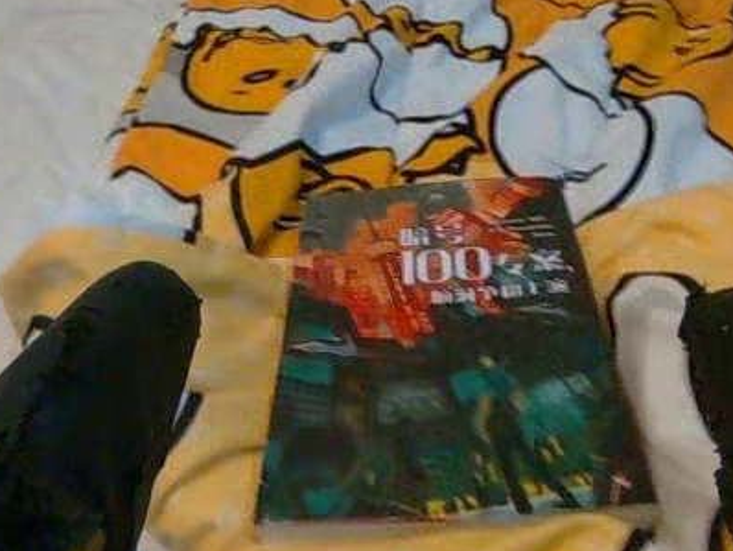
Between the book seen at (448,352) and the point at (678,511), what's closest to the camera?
the point at (678,511)

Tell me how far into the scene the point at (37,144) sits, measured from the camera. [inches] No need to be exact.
~20 in

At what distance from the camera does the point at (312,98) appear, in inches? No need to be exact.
~18 in

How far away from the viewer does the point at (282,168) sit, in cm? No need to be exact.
~42 cm

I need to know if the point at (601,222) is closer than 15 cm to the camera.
no

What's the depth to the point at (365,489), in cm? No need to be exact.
~27 cm

